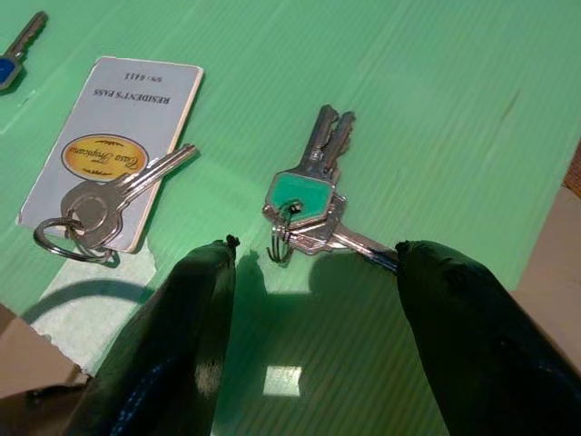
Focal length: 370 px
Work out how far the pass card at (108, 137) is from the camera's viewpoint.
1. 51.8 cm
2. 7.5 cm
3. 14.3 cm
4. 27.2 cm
3. 14.3 cm

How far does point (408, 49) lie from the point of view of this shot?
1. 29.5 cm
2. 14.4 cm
2. 14.4 cm

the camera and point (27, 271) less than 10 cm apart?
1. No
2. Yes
1. No

